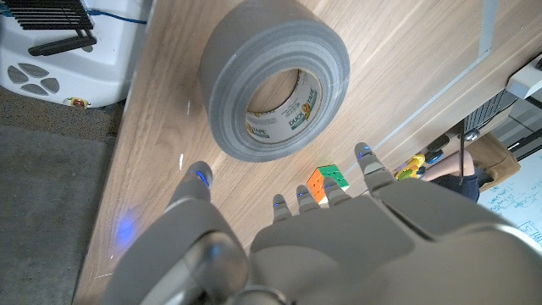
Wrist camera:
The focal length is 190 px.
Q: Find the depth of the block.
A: In camera coordinates, the block has a depth of 415 mm.
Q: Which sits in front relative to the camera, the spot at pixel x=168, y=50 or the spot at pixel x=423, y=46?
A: The spot at pixel x=168, y=50 and the spot at pixel x=423, y=46 differ in depth, and the closer of them is the spot at pixel x=168, y=50.
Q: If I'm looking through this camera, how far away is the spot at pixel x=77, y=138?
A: Looking through the camera, the spot at pixel x=77, y=138 is about 978 mm away.
